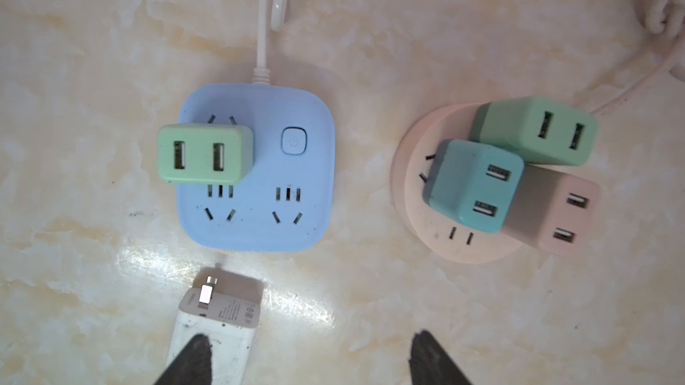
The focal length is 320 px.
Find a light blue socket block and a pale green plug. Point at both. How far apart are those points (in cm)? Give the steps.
Light blue socket block: at (475, 174), depth ≈ 16.0 cm
Pale green plug: at (205, 154), depth ≈ 15.0 cm
Difference in the image plane ≈ 13.2 cm
Depth difference = 16.0 - 15.0 = 1.0 cm
Straight-line distance = √(difference in the image plane² + depth difference²) = √(13.2² + 1.0²) = 13.2 cm
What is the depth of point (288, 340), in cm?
24.7
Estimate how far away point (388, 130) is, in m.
0.23
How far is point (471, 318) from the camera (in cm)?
25.3
